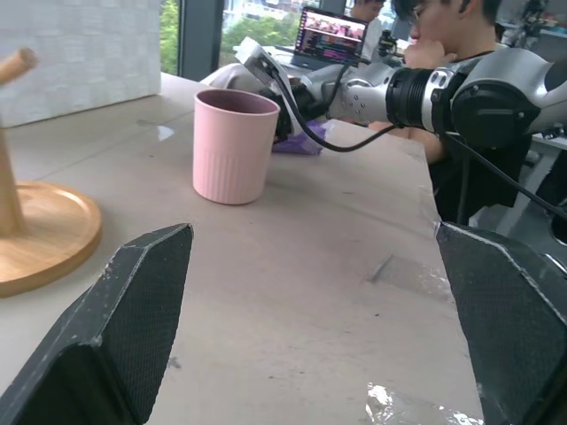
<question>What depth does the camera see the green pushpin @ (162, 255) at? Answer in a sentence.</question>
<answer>This image doesn't seem to have a green pushpin in it.</answer>
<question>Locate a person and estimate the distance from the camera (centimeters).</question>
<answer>(467, 37), 82.6 cm</answer>
